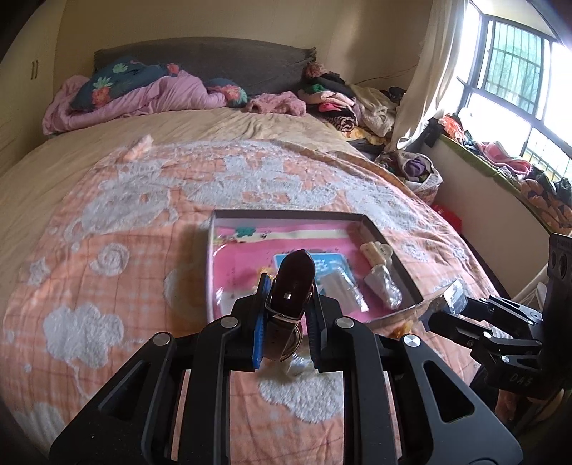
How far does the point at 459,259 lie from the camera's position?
0.431 meters

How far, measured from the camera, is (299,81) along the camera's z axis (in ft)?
5.619

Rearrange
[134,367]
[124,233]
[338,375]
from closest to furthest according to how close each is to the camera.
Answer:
[134,367], [338,375], [124,233]

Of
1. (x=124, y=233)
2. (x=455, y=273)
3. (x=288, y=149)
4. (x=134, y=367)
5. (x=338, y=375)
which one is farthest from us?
(x=288, y=149)

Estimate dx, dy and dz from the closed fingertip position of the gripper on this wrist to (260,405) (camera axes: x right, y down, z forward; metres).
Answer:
(-0.026, 0.151, 0.045)

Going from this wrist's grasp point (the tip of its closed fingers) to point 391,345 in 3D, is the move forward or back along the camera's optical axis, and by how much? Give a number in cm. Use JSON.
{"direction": "back", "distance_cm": 6.4}

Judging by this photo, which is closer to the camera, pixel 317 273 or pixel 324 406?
pixel 324 406

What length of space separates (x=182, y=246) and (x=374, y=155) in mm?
1734

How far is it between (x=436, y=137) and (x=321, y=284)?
6.444 ft

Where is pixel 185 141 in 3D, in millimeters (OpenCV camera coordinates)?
(-360, -309, 688)

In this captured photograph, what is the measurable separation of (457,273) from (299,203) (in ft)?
1.366

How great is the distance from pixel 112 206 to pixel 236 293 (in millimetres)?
332

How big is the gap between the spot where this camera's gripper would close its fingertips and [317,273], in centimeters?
20.6

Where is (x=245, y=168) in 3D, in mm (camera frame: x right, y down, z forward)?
(-108, -162, 576)

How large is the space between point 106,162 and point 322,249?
658 mm

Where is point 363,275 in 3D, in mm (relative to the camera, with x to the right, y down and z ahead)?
(129, 78, 345)

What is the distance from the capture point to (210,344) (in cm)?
6.4

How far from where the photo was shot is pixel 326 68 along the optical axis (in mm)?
1770

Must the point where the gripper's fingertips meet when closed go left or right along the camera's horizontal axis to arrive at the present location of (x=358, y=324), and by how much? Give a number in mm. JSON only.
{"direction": "right", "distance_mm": 27}

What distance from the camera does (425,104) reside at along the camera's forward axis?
1295 millimetres

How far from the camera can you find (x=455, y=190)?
138.4cm

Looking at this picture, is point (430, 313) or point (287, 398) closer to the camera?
point (430, 313)

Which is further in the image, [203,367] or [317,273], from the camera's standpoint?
[317,273]

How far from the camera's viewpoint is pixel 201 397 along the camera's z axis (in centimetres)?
4.3

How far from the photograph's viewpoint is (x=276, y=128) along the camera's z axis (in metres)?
1.011

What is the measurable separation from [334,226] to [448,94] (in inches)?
74.09

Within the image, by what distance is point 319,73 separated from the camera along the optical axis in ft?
5.294
